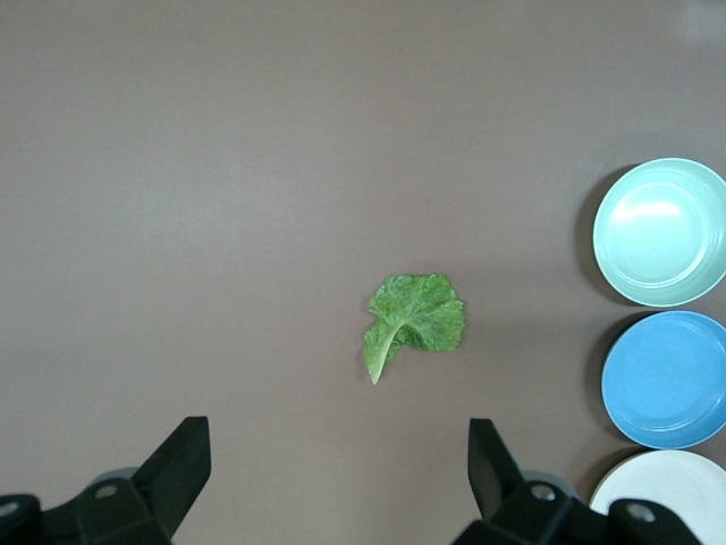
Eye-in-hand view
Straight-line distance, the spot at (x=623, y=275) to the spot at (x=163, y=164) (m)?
0.651 m
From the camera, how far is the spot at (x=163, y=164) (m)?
0.598 m
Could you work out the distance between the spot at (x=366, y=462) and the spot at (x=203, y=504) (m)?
0.253 m
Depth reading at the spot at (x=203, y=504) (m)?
0.651 m
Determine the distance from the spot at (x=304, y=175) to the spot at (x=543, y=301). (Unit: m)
0.378 m
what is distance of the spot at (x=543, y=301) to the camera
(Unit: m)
0.620 m
